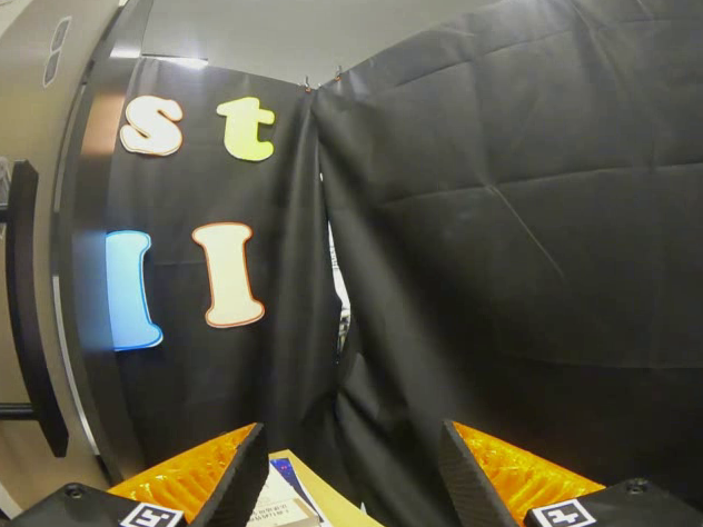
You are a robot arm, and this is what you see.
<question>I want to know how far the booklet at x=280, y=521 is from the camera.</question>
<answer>419 mm</answer>
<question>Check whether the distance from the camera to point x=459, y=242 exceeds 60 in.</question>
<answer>No</answer>
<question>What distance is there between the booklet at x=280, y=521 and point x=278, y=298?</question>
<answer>703 mm</answer>
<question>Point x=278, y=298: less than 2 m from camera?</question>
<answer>Yes</answer>
